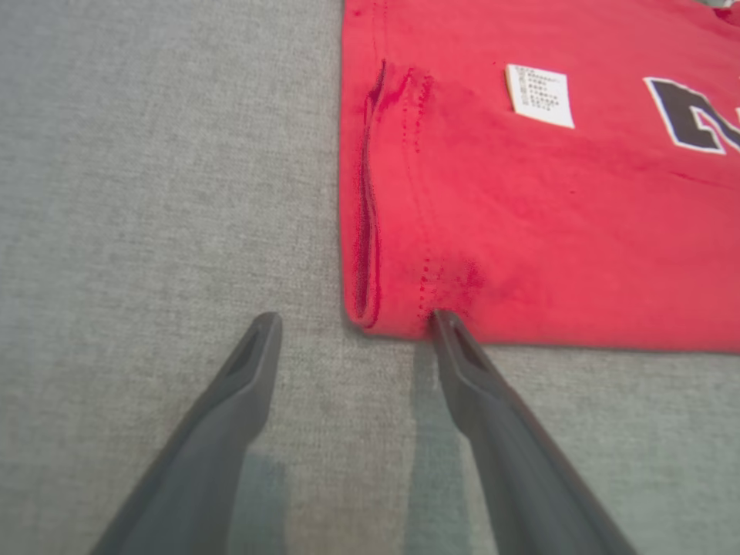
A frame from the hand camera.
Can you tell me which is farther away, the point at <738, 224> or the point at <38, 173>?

the point at <738, 224>

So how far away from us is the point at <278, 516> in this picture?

3.3 inches

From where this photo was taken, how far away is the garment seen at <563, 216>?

5.1 inches

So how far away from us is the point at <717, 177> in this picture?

6.1 inches

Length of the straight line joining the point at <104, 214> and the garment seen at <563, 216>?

5.6 inches

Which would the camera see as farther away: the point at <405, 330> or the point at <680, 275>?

the point at <680, 275>

